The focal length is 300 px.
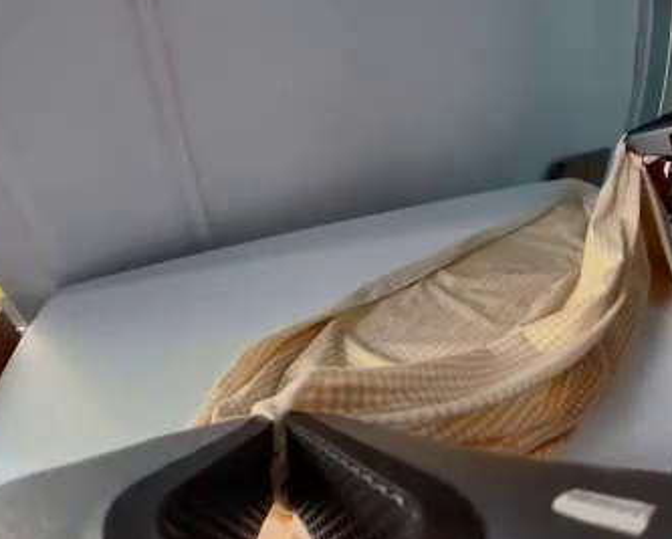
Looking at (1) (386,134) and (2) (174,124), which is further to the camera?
(1) (386,134)

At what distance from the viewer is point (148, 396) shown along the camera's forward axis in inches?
9.72

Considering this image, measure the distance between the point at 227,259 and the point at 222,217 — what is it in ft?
0.29

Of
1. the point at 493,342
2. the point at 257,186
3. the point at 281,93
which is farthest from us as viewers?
the point at 257,186

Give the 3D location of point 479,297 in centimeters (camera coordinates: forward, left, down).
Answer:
(35.4, -16.8, 3.2)

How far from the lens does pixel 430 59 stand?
509 mm

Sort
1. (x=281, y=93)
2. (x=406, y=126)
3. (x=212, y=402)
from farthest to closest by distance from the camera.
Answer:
(x=406, y=126)
(x=281, y=93)
(x=212, y=402)

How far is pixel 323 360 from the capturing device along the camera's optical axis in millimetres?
276

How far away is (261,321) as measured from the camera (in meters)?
0.33

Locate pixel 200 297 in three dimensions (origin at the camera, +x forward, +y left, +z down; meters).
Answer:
(0.368, 0.174, 0.038)

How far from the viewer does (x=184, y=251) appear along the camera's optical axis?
18.70 inches

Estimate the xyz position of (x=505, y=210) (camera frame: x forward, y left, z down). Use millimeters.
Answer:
(540, -311, -104)

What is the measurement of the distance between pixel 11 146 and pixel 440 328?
593 mm

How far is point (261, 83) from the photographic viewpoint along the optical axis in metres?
0.40

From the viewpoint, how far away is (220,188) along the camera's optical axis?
17.94 inches

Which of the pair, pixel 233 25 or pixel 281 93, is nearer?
pixel 233 25

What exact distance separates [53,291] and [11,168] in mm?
219

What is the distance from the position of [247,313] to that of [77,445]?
229mm

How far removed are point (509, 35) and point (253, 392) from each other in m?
0.85

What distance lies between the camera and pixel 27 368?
0.25m

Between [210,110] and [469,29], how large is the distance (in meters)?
0.53

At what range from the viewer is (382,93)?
19.67 inches

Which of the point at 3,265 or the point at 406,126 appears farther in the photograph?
the point at 406,126
